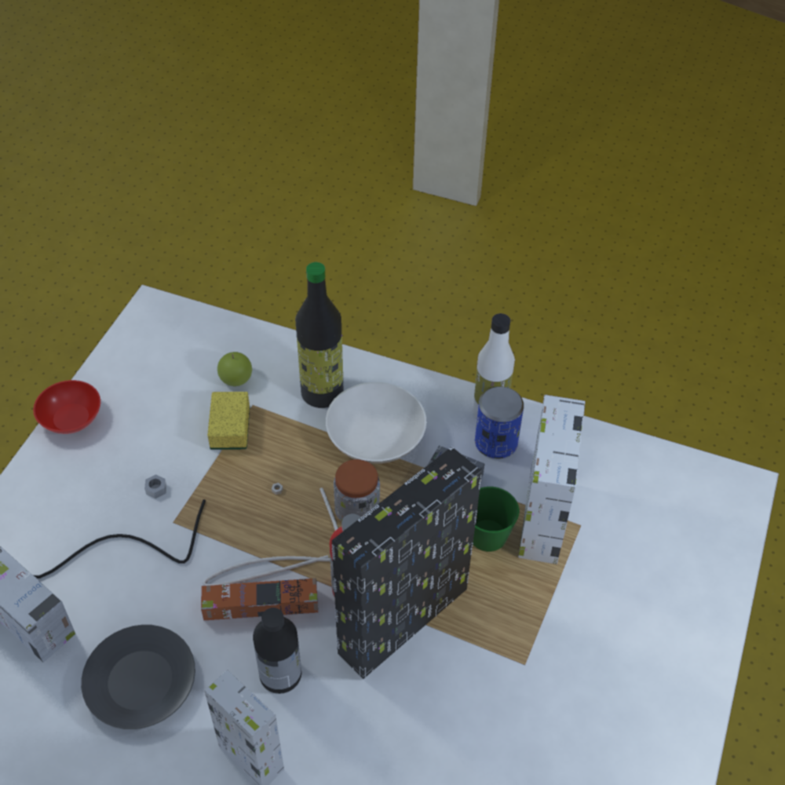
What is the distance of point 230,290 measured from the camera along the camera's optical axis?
301.6 cm

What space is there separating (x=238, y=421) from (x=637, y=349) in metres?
1.345

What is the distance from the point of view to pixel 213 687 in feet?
4.752

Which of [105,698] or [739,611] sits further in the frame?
[739,611]

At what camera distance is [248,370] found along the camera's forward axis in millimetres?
1979

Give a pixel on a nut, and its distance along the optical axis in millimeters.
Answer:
(154, 482), 1864 millimeters

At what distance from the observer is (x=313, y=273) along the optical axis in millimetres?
1763

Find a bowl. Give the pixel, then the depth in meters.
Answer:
(67, 407), 1.967 meters

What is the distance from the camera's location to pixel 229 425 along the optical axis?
1.898 metres

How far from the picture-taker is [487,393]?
1.861 metres

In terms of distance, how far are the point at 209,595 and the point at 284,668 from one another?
189mm

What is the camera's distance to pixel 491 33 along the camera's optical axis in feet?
9.225

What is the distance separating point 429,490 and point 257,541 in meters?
0.424

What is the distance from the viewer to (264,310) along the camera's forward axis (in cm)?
297.2

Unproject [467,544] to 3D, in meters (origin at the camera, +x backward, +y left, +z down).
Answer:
(-1.633, -0.108, 0.219)

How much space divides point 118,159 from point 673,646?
2331 mm

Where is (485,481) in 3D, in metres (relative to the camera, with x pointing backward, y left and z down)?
(-1.882, -0.155, 0.148)

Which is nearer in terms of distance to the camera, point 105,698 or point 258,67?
point 105,698

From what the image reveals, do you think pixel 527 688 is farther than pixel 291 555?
No
